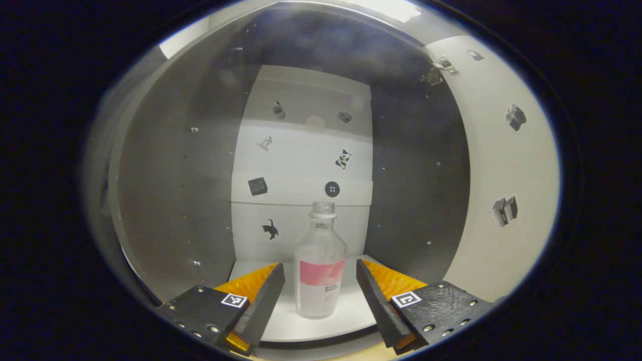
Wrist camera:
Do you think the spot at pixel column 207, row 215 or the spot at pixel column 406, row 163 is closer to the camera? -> the spot at pixel column 207, row 215
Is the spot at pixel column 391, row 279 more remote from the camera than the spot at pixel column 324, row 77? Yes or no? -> no
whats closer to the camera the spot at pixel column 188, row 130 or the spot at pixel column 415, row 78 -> the spot at pixel column 188, row 130
